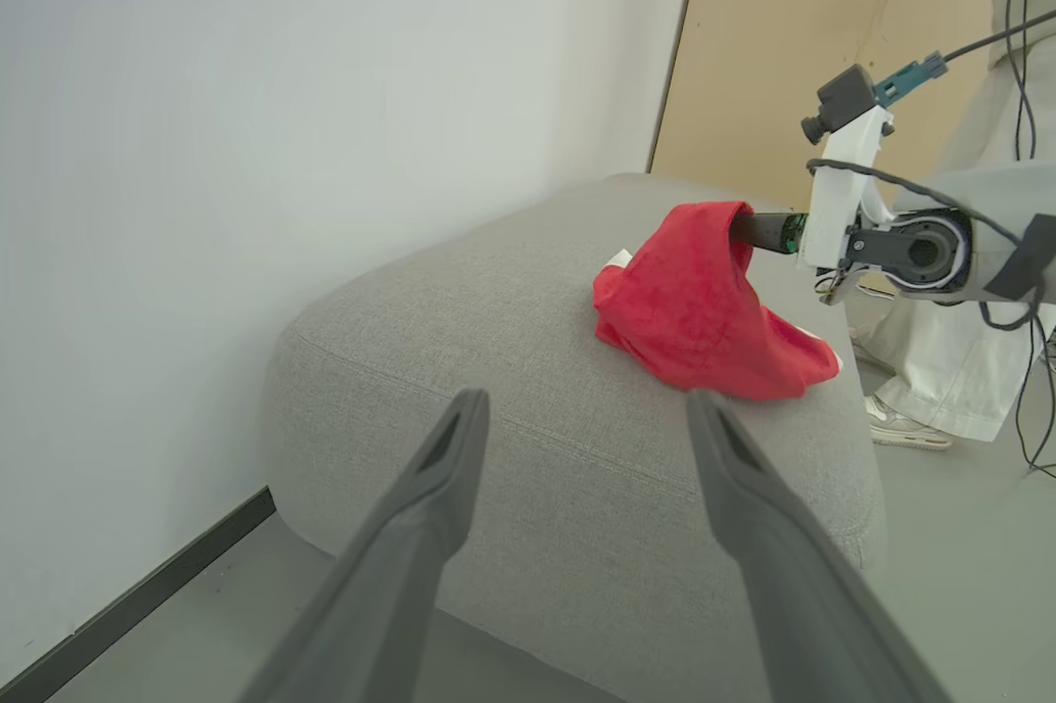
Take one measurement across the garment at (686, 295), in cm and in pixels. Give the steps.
Physical span ≈ 14.7 cm
Edge pixels: (652, 236), (747, 398)
Span in the image = √((747 - 652)² + (398 - 236)²) = 188 px
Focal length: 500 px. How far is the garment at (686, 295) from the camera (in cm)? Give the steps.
Depth = focal length × physical span / span in the image = 500 × 14.7 / 188 = 39.1 cm
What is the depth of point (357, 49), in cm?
51.7
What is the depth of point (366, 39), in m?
0.524
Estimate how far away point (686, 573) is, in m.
0.351
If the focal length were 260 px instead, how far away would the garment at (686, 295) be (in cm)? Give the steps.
Depth = focal length × physical span / span in the image = 260 × 14.7 / 188 = 20.3 cm
